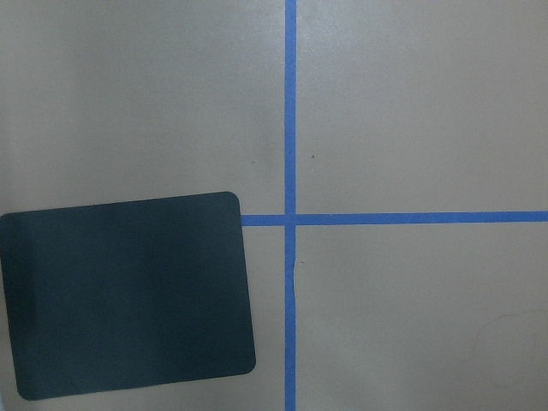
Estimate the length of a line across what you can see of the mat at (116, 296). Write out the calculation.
Real span ≈ 21.0 cm
Opposite edges: (6, 308), (247, 282)
Apparent span = √((247 − 6)² + (308 − 282)²) = 242 px
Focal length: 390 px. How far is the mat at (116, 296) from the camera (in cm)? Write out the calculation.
Distance from the camera = focal length × real span / apparent span = 390 × 21.0 / 242 = 33.8 cm
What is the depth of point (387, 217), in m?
0.363
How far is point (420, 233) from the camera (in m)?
0.365
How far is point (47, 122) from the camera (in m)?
0.340
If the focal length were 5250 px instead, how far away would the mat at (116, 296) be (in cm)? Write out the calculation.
Distance from the camera = focal length × real span / apparent span = 5250 × 21.0 / 242 = 455.6 cm
